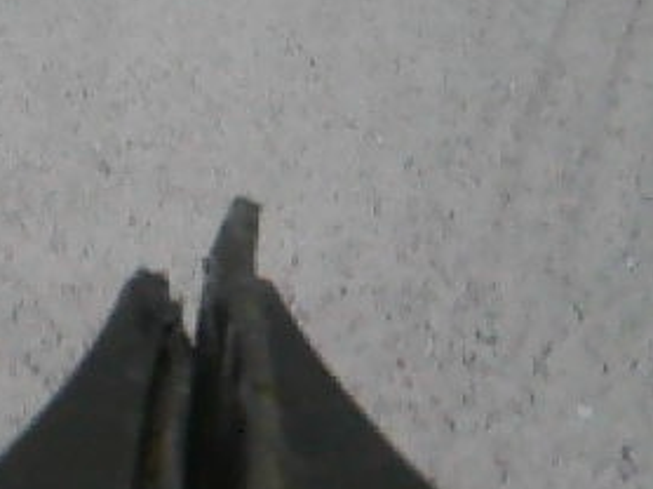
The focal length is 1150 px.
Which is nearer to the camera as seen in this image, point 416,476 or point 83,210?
point 416,476

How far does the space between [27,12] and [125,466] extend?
0.473 m

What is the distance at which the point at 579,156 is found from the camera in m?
0.440

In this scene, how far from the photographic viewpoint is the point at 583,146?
445 mm

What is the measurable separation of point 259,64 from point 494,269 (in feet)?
0.541

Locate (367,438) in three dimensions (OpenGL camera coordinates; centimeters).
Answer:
(0.3, -1.5, -9.1)

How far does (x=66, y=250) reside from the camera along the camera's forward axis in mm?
365

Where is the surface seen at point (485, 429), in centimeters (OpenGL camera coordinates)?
(4.0, -4.7, -31.3)

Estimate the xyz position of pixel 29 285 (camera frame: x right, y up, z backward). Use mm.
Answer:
(-90, -13, -348)

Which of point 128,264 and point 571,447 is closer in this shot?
point 571,447

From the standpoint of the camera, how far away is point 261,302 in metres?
0.114

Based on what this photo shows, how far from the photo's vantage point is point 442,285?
364 millimetres

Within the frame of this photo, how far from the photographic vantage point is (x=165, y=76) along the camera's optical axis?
476 millimetres

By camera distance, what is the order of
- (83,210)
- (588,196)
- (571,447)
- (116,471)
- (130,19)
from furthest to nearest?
1. (130,19)
2. (588,196)
3. (83,210)
4. (571,447)
5. (116,471)

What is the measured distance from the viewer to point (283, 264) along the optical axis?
0.368 metres

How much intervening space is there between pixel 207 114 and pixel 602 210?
15.1 centimetres

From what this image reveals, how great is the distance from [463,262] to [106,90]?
17.1 cm

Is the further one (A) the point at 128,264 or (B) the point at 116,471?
(A) the point at 128,264

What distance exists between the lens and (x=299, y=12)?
21.36 inches

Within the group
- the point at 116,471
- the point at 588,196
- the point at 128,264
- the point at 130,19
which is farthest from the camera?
the point at 130,19

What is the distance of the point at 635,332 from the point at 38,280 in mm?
177

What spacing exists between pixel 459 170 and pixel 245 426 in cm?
33.8

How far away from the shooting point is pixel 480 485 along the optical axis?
0.973 feet
